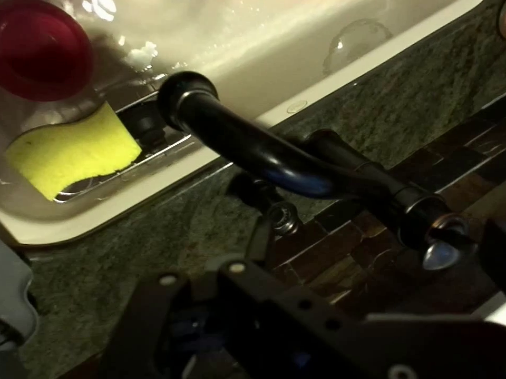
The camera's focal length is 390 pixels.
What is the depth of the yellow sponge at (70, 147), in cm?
42.3
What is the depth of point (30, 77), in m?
0.490
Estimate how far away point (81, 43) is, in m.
0.513
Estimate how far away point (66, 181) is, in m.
0.435
